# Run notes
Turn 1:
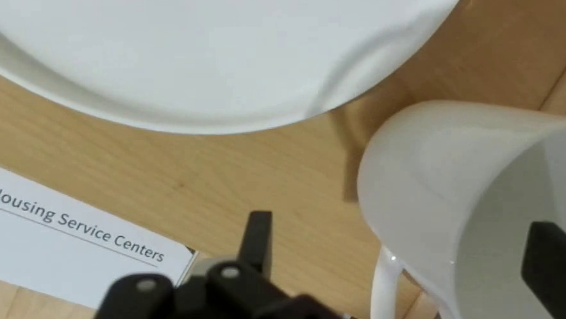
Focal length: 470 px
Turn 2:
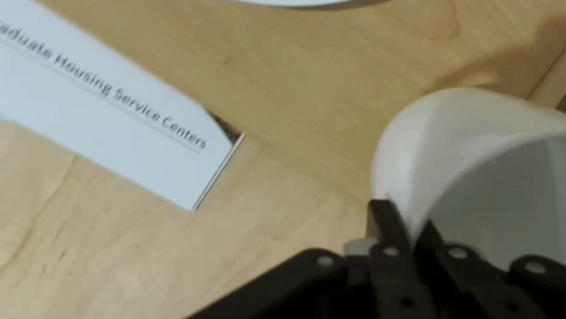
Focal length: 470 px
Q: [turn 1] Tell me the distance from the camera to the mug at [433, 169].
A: 7.0 inches.
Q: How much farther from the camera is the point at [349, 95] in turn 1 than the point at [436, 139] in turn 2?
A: 2.0 inches.
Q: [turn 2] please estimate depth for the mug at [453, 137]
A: 6.2 inches.
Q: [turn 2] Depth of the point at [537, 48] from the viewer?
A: 10.4 inches.
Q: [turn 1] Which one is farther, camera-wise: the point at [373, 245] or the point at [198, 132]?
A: The point at [373, 245].
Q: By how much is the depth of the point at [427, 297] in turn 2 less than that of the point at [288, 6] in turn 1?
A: 4.2 inches.
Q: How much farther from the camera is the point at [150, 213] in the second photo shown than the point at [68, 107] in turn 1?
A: 4.0 inches.
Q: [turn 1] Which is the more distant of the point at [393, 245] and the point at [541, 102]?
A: The point at [541, 102].
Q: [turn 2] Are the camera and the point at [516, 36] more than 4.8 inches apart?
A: Yes.
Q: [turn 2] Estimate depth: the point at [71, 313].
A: 11.7 inches.
